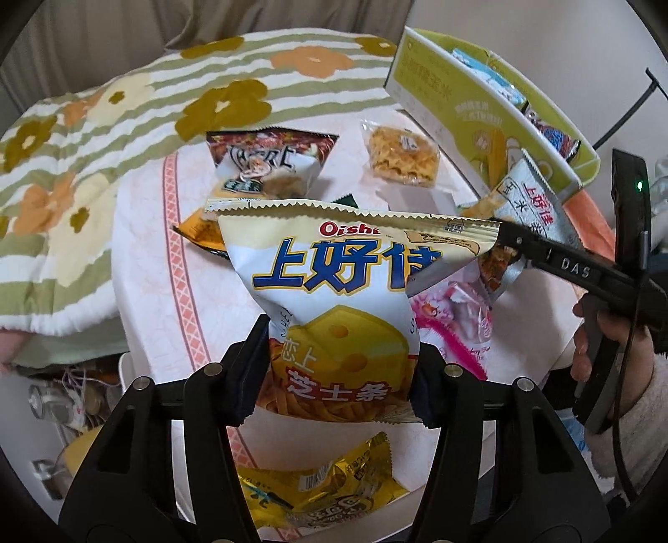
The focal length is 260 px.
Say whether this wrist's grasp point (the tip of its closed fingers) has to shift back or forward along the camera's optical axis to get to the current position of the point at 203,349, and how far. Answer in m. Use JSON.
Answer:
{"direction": "forward", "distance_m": 0.041}

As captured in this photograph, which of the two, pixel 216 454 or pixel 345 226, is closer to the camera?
pixel 216 454

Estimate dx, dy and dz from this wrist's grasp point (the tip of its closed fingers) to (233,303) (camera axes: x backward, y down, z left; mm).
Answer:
(-60, 3, 79)

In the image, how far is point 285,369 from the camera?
0.08 metres

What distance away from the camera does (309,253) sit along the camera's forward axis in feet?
0.29

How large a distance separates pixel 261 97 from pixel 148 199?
1.712 feet

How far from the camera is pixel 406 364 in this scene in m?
0.08

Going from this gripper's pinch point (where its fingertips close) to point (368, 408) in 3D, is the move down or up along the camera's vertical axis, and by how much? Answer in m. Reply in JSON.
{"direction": "down", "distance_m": 0.024}

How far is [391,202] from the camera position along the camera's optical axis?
238 mm

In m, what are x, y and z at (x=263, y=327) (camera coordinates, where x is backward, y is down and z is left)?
(-0.098, 0.029, 0.028)

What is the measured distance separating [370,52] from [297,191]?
1.02 metres

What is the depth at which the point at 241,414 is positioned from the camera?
64mm

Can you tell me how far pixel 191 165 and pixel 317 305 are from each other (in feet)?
0.82

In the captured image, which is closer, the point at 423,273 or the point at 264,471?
the point at 423,273

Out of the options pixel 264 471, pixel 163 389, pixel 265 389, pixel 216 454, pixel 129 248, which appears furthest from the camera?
pixel 129 248

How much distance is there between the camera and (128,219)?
199 mm

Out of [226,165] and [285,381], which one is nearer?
[285,381]

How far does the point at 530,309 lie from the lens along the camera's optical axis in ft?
0.75

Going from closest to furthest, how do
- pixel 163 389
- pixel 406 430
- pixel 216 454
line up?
1. pixel 216 454
2. pixel 163 389
3. pixel 406 430

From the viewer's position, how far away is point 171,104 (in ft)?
1.75

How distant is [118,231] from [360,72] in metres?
0.85

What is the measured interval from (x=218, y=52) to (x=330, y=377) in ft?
3.60

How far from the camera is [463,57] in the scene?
0.785ft

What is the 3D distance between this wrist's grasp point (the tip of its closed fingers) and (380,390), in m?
0.05

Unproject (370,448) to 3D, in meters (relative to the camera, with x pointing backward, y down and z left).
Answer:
(-0.118, 0.112, -0.022)

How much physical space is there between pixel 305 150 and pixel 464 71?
20.9cm

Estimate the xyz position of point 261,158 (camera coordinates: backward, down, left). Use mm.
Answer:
(-166, -69, 51)
